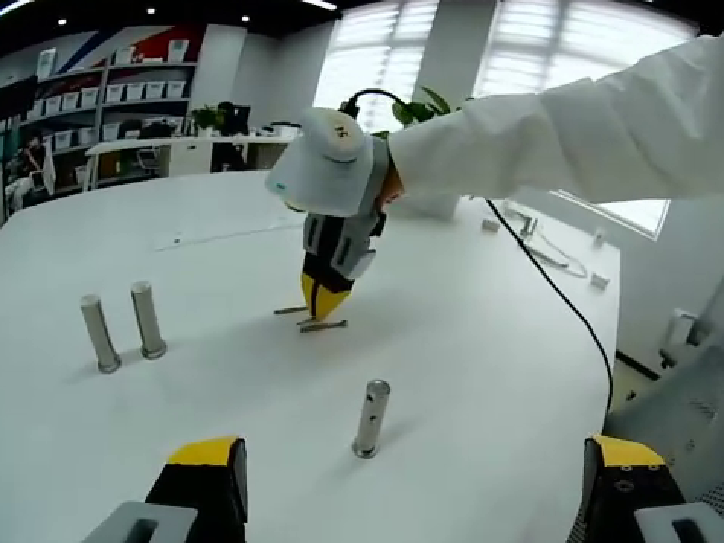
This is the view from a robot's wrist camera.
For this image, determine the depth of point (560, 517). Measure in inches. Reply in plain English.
Point (560, 517) is at a depth of 5.7 in.
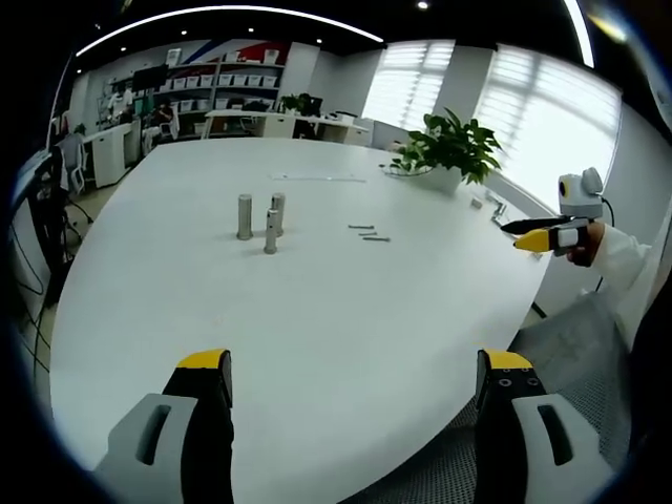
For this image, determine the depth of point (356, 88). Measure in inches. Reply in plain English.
Point (356, 88) is at a depth of 150.9 in.
